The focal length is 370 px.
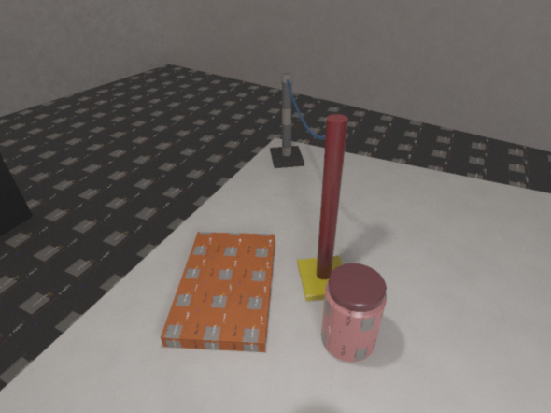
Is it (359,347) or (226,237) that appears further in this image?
(226,237)

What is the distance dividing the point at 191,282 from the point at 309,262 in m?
0.21

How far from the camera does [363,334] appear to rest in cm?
48.4

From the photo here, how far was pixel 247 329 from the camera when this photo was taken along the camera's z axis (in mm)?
544

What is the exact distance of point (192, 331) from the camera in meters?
0.54

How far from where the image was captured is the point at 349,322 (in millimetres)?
471

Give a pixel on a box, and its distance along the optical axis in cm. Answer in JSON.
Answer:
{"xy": [223, 294], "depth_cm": 59.7}

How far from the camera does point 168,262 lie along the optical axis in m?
0.69

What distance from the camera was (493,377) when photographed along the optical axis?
50.7 centimetres

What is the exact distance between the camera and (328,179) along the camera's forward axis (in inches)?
20.23

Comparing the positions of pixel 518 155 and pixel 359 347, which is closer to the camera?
pixel 359 347

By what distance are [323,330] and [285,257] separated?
19.6 centimetres

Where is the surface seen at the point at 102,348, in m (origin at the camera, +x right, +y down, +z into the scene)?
(-0.263, 0.216, 0.550)

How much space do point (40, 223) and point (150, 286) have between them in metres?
1.60

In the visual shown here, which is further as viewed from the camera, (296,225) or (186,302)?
(296,225)

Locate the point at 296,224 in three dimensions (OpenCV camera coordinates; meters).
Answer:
(0.045, 0.039, 0.779)

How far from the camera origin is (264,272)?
635 millimetres

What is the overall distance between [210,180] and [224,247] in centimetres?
155.2

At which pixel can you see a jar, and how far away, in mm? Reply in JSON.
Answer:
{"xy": [353, 311], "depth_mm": 463}
